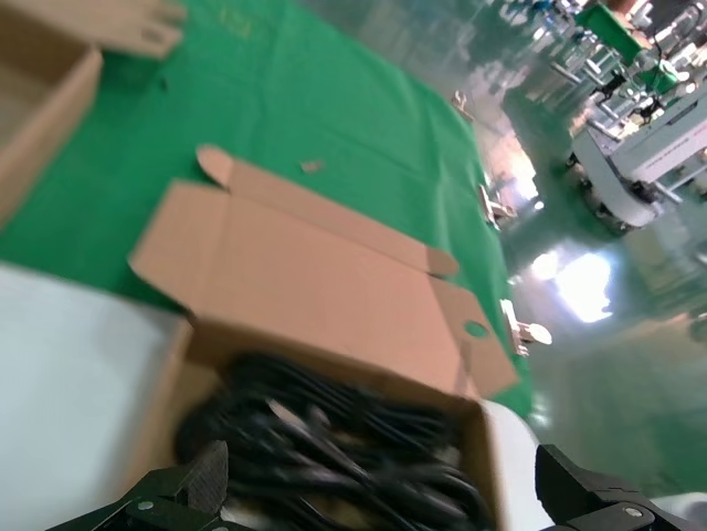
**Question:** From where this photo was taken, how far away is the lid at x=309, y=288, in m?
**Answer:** 0.352 metres

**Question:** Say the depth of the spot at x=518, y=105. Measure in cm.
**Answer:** 377.0 centimetres

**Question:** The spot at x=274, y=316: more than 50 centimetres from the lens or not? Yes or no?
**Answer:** No

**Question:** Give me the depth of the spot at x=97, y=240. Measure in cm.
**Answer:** 31.5 centimetres

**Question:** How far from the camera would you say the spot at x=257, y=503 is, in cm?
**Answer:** 26.3 centimetres

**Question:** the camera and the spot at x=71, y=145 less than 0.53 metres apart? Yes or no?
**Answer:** Yes

